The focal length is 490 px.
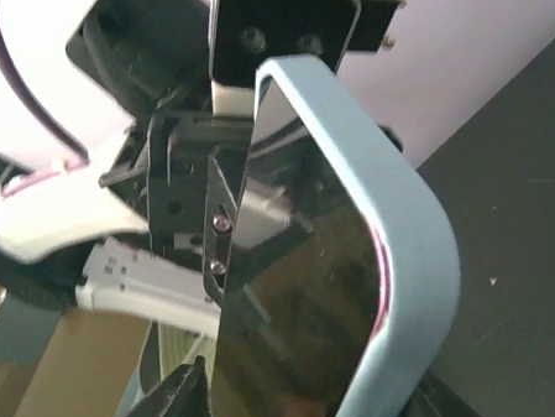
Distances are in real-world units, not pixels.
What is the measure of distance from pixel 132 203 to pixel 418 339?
10.84 inches

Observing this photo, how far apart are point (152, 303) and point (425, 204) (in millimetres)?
449

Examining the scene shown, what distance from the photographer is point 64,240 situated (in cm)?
40.2

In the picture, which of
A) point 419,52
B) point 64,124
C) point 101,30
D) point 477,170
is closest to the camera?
point 101,30

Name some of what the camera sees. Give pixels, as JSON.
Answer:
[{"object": "screen", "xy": [291, 316]}]

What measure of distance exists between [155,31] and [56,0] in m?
0.474

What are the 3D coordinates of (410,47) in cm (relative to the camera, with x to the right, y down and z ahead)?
(17.3, -20.7, 62.4)

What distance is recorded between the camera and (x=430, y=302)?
6.3 centimetres

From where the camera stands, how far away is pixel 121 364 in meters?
3.181

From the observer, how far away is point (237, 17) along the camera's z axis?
0.469 feet

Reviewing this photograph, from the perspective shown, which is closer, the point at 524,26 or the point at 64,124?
the point at 524,26

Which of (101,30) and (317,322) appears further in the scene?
(101,30)

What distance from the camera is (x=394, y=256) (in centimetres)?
6.2

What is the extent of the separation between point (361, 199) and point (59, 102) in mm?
739

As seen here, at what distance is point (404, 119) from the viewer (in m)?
0.693

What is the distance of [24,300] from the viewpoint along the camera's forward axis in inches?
18.54

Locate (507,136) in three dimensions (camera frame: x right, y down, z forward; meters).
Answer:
(0.270, -0.084, 0.563)

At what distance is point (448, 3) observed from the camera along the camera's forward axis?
58.7 centimetres
